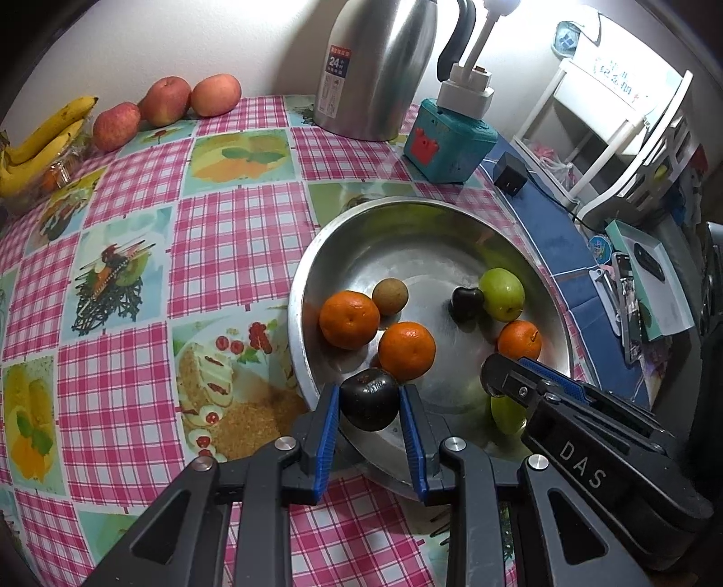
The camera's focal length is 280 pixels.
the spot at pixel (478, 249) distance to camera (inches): 9.3
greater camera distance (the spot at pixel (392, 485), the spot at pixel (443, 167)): spot at pixel (443, 167)
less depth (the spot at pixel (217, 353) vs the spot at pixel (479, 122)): spot at pixel (217, 353)
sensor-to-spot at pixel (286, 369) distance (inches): 6.5
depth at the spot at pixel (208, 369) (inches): 6.0
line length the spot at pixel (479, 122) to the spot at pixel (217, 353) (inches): 12.7
